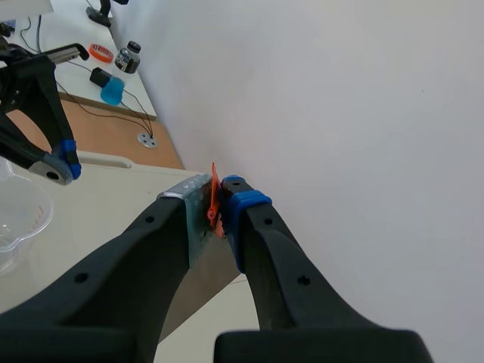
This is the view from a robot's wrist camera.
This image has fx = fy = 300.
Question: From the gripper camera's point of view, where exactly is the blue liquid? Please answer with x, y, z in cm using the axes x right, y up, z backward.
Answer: (-45.7, 29.0, -99.4)

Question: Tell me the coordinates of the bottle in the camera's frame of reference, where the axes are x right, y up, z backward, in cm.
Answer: (-37.6, 36.8, -92.0)

